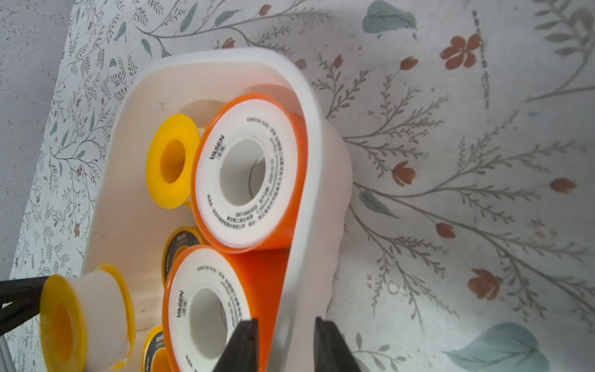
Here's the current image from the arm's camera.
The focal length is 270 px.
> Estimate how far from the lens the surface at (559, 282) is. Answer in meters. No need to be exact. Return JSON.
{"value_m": 0.11}
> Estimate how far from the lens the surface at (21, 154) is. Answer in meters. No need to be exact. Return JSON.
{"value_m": 0.51}
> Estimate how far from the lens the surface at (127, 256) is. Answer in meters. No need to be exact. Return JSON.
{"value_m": 0.20}
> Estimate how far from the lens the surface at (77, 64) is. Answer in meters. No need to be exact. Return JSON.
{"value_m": 0.42}
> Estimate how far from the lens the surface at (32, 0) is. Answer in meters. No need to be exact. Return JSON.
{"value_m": 0.47}
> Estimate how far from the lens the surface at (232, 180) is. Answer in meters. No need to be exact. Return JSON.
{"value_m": 0.14}
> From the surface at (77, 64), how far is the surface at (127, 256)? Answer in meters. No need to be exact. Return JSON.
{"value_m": 0.39}
